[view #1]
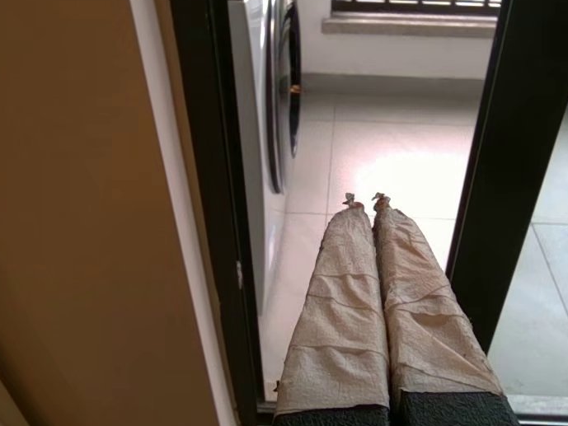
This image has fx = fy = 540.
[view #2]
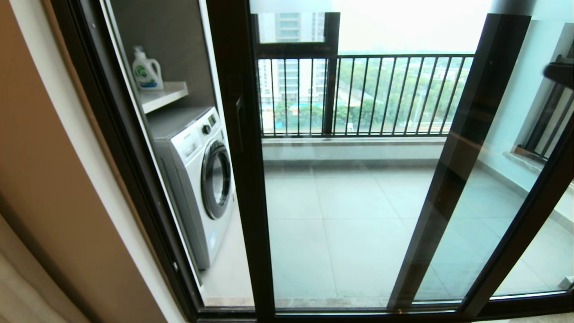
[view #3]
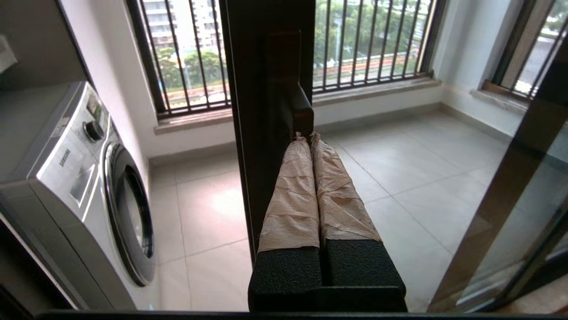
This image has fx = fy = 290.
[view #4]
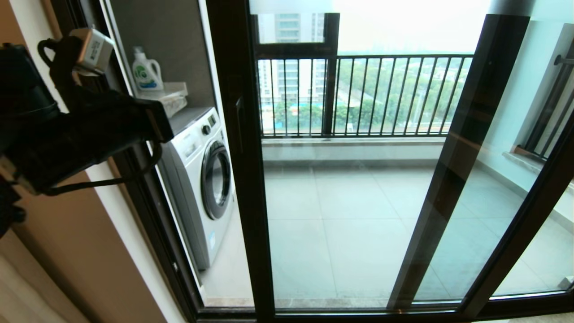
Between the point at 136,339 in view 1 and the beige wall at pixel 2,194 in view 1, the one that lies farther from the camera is the point at 136,339 in view 1.
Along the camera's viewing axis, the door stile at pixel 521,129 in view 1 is 54.8 cm out.
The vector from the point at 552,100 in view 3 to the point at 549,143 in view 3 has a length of 9.3 cm.
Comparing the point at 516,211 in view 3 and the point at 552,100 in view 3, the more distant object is the point at 516,211 in view 3.
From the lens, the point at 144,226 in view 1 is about 56.9 cm away.
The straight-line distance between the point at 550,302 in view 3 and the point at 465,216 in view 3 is 51.9 cm.
